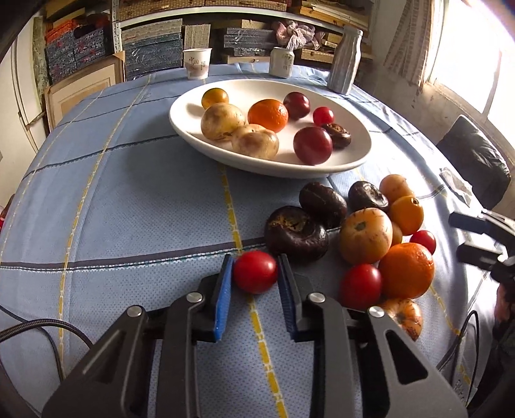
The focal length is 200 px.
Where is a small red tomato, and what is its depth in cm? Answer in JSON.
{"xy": [255, 273], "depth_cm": 10.7}
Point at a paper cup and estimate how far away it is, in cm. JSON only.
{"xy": [197, 63], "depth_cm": 36.6}
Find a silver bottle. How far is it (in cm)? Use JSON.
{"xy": [345, 58], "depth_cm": 36.0}
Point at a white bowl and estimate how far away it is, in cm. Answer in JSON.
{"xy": [244, 88], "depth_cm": 28.9}
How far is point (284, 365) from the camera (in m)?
0.09
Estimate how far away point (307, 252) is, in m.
0.12
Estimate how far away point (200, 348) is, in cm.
9.4
